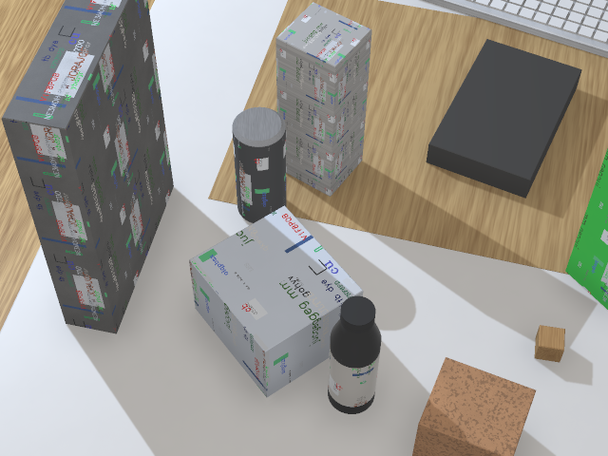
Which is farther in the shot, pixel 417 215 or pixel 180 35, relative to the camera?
pixel 180 35

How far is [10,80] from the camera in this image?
7.257ft

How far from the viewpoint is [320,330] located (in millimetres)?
1018

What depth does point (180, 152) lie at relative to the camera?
4.046 feet

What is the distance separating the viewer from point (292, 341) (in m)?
0.997

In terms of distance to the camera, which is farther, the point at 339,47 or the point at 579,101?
the point at 579,101

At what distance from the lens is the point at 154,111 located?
107.5cm

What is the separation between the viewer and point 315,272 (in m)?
1.030

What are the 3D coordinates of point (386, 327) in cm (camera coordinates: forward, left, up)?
(109.5, -8.3, -10.0)

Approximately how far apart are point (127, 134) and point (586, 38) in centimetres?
62.0

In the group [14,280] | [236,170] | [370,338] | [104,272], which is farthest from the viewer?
[14,280]

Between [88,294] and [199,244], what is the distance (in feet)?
0.516

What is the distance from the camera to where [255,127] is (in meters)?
1.075

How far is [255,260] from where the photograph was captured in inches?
40.83

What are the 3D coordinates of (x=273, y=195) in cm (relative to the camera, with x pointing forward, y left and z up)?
(113.1, 3.2, 3.4)

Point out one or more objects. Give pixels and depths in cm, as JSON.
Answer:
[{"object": "box", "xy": [272, 297], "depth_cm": 101.2}, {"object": "cube", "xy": [549, 343], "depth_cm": 105.6}]

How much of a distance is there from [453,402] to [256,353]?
0.602 feet

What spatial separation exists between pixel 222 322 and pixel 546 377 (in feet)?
1.048
